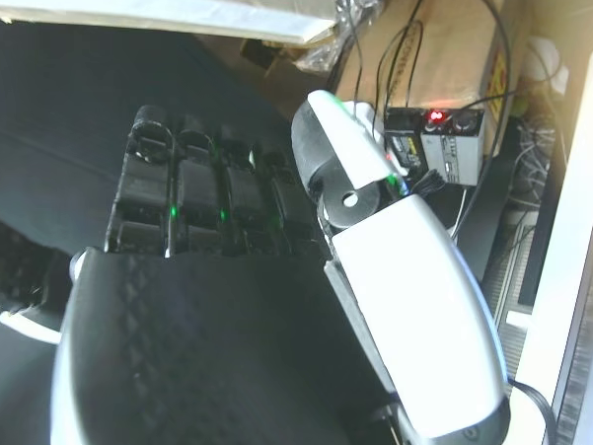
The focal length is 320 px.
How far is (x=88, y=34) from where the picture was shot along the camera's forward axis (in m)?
0.455

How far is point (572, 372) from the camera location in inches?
14.84

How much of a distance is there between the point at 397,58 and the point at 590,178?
14.45 inches

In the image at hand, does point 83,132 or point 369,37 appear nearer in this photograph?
point 83,132

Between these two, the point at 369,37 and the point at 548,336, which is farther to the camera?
the point at 369,37

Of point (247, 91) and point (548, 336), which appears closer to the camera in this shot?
point (548, 336)

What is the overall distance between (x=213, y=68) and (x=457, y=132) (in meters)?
0.458

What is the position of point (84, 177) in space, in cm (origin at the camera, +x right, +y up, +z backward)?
(-31.7, 6.8, -46.8)

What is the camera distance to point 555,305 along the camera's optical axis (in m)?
0.443

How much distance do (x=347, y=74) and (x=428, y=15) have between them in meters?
0.179

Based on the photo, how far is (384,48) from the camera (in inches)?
23.53

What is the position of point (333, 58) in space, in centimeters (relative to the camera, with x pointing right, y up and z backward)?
(8.4, 37.6, -73.2)

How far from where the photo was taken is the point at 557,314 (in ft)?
1.417

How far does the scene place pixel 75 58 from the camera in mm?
448

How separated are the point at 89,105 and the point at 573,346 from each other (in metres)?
0.770

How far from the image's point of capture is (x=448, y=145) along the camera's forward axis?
51.0cm

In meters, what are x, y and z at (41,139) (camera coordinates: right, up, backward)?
(-0.353, 0.116, -0.431)

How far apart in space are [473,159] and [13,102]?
68.3 cm

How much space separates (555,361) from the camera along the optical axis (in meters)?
0.401

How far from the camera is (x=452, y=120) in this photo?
0.484 m

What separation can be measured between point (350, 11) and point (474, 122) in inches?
14.88
